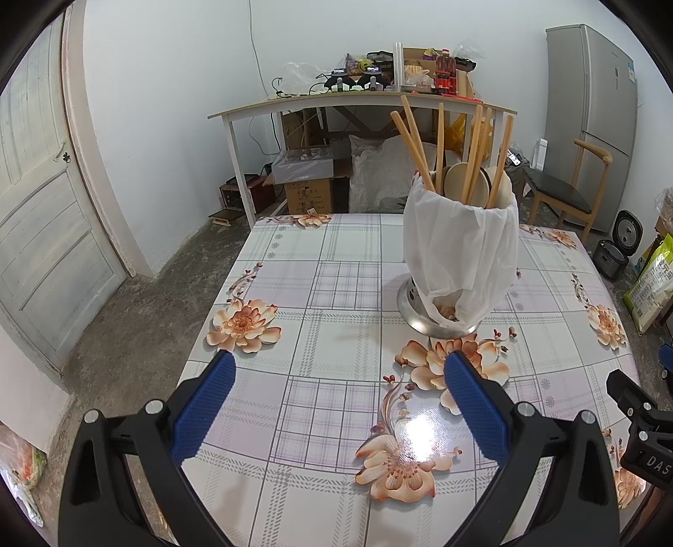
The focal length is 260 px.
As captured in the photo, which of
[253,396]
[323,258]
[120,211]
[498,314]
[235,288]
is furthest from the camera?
[120,211]

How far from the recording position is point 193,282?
1159 mm

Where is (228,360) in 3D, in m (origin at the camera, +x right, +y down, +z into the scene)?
(-0.045, 0.032, 0.098)

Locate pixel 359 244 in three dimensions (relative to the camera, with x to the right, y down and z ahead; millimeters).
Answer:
(38, -67, 437)

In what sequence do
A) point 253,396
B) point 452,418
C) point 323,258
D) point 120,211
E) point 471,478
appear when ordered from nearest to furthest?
1. point 471,478
2. point 452,418
3. point 253,396
4. point 323,258
5. point 120,211

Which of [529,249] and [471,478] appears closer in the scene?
[471,478]

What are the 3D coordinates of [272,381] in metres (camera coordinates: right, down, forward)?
(-0.071, 0.108, 0.266)

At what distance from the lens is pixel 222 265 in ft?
4.069

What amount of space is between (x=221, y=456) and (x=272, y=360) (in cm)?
12.8

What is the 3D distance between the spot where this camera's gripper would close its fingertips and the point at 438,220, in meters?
0.144

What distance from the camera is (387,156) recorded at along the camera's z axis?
1295 mm

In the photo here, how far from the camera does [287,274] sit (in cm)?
39.8

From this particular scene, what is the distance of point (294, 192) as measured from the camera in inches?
48.31

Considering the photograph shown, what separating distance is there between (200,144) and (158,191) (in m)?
0.468

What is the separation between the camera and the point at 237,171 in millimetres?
1081

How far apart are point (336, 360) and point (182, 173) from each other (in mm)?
1590

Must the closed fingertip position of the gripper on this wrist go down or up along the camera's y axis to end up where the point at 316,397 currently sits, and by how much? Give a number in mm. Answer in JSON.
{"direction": "down", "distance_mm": 83}

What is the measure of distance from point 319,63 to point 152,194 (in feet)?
5.310

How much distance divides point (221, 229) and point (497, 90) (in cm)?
235.3

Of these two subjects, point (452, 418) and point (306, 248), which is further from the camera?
point (306, 248)

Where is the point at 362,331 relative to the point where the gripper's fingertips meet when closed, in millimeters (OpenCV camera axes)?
(31, 23, 178)

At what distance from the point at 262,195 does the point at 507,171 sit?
1.766 m

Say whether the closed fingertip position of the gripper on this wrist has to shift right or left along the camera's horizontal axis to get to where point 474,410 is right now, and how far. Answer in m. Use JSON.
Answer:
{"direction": "right", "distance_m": 0.047}

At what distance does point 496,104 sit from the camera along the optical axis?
4.585 feet

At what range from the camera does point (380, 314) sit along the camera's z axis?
0.325 m

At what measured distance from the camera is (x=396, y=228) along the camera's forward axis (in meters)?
0.460

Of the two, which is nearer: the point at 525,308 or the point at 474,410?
the point at 474,410
